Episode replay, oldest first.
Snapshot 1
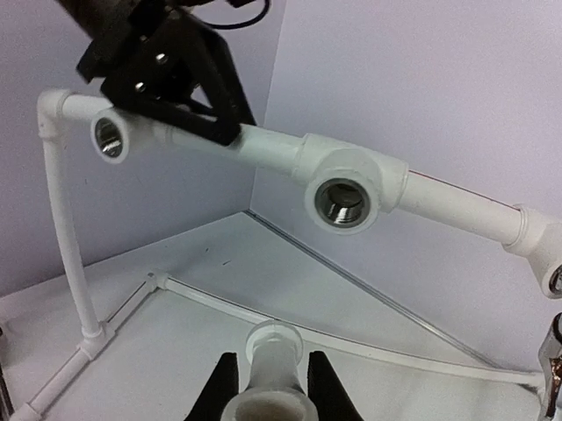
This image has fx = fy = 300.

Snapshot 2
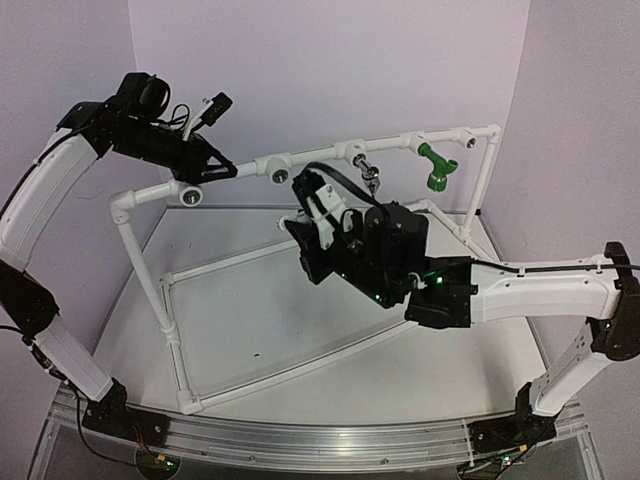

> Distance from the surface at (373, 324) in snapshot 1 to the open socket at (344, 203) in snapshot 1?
20.2 in.
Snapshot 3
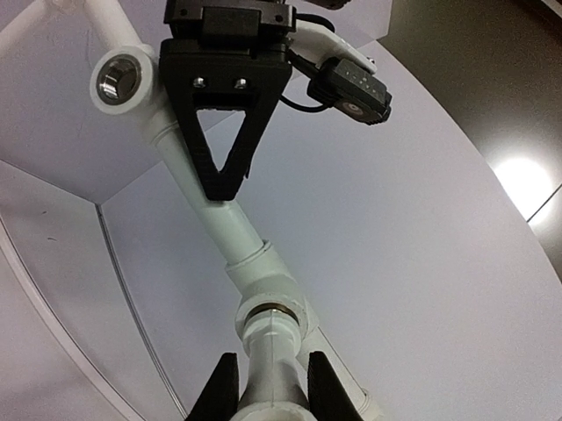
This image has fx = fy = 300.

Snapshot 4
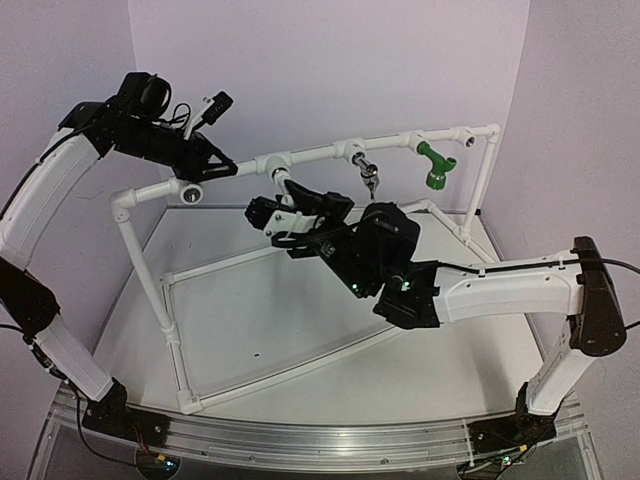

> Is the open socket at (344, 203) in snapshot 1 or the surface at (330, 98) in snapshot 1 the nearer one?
The open socket at (344, 203) in snapshot 1.
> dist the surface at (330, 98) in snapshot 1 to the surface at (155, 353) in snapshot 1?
24.6 in.
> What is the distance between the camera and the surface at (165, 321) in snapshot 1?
19.4 in.
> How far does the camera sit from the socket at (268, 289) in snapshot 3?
6.5 in.
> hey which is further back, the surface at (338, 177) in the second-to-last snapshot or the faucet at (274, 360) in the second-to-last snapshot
The surface at (338, 177) in the second-to-last snapshot.
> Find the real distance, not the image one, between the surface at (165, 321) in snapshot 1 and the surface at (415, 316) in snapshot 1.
20.9 in.
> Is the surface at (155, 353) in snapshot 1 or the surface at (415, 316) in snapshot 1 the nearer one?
The surface at (155, 353) in snapshot 1.
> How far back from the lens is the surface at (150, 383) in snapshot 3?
20.6 in.
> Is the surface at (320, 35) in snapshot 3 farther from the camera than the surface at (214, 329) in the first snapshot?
No.
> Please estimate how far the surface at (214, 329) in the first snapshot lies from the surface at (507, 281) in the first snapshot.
23.0 in.
